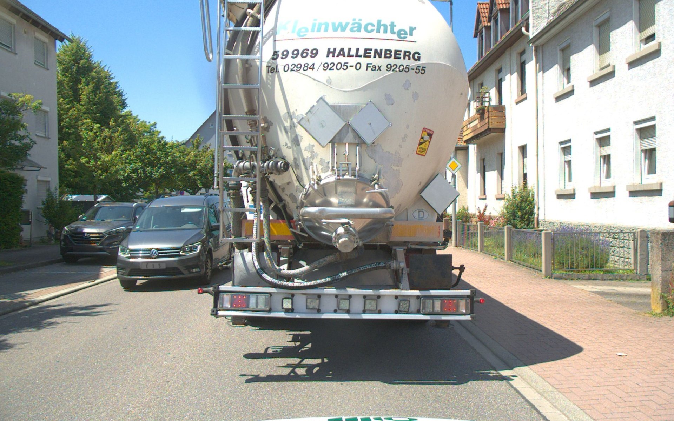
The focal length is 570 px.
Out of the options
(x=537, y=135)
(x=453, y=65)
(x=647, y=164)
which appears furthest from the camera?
(x=537, y=135)

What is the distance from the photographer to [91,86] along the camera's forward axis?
4205cm

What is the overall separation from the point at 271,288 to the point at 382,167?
4.67ft

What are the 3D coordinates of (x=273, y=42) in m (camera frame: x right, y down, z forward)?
(-0.63, -1.45, 5.22)

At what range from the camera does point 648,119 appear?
1313 centimetres

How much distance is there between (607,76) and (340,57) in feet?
40.5

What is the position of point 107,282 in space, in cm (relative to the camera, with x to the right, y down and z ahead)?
(-519, 160, 1255)

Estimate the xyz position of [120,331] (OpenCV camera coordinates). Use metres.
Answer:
(-2.86, 1.52, 7.31)

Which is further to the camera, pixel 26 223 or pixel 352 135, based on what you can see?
pixel 26 223

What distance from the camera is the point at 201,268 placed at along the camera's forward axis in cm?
1154

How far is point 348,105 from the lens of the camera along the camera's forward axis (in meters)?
5.03

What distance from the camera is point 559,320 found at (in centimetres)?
745

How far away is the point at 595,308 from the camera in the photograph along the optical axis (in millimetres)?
8211

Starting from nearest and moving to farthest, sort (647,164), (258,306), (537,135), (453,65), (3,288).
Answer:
(258,306) → (453,65) → (3,288) → (647,164) → (537,135)

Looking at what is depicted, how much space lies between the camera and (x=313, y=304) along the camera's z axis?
5008 millimetres

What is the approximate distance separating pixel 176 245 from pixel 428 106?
292 inches

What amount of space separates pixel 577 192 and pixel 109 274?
1311 cm

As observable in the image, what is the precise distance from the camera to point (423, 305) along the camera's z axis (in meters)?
5.10

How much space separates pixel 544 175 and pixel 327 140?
52.4ft

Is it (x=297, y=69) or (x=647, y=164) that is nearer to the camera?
(x=297, y=69)

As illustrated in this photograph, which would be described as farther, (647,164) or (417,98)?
(647,164)

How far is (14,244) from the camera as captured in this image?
18366mm

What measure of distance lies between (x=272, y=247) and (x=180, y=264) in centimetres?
644
